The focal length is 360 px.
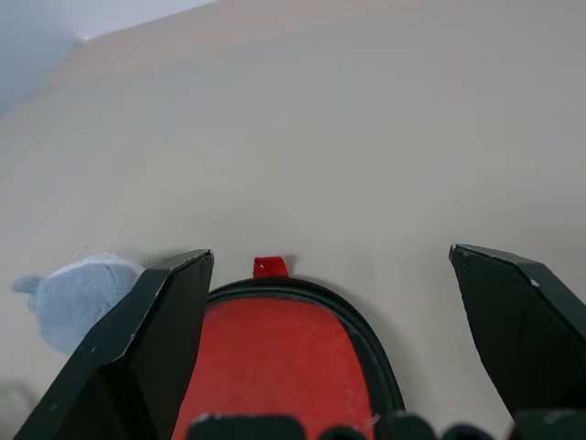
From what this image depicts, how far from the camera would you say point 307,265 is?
0.240m

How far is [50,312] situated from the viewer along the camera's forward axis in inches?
8.92

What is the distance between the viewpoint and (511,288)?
0.247 feet

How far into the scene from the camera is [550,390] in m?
0.065

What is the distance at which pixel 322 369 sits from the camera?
18.8 centimetres

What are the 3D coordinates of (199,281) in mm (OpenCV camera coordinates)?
(-22, 16, 91)

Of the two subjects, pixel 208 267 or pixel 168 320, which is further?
pixel 208 267

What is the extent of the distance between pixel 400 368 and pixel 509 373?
0.122 meters

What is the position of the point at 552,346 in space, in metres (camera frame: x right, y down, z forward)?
(0.048, 0.023, 0.064)

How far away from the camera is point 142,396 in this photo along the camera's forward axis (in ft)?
0.199

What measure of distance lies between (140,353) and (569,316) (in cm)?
7.5

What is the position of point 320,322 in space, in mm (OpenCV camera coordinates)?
(18, 57, 202)

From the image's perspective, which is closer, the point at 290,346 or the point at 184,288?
the point at 184,288

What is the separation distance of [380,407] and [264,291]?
0.090 meters

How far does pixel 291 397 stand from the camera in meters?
0.186

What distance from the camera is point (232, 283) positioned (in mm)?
232

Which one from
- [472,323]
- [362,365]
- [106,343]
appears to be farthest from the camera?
[362,365]

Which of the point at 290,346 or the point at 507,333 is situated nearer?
the point at 507,333

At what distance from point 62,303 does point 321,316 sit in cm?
16.4

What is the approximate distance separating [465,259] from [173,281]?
7.3cm

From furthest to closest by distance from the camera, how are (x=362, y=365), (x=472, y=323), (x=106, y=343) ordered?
(x=362, y=365) > (x=472, y=323) > (x=106, y=343)

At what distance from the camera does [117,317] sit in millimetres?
65

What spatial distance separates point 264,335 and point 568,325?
16.7cm
